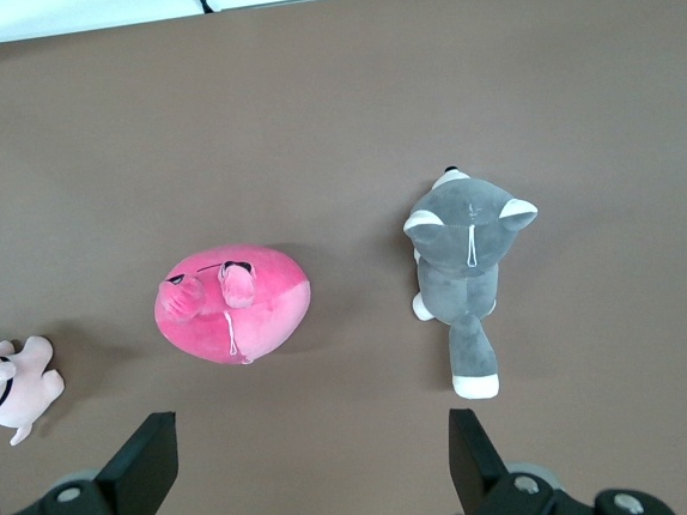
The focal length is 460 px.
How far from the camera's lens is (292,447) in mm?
665

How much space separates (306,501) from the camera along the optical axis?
2.187ft

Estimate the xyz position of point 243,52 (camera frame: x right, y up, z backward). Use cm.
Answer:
(-14.1, 29.0, -64.7)

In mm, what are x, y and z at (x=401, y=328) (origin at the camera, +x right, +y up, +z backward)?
(81, -99, -650)

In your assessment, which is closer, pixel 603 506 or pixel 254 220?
pixel 603 506

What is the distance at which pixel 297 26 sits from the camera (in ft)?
2.105

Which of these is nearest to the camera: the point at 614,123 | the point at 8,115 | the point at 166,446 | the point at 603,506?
the point at 603,506

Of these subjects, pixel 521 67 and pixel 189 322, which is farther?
pixel 521 67

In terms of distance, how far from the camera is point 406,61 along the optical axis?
635 mm

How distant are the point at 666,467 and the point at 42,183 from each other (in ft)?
3.181

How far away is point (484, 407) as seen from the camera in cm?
64.8

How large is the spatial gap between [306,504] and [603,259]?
1.776 ft

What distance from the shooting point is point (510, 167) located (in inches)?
24.90

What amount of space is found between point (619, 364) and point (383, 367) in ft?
1.065

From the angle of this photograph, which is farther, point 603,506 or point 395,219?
point 395,219

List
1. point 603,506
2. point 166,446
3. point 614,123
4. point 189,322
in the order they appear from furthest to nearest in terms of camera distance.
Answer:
point 614,123 > point 189,322 > point 166,446 > point 603,506

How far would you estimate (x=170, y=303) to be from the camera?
459 mm

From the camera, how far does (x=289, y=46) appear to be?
0.643 metres

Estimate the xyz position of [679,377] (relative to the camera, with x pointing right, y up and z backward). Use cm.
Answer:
(46.1, -16.5, -63.2)

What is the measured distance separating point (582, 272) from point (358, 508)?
45.7cm

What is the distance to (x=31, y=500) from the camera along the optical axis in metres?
0.688

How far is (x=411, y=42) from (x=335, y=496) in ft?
2.127

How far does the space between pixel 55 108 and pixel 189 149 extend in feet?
0.685
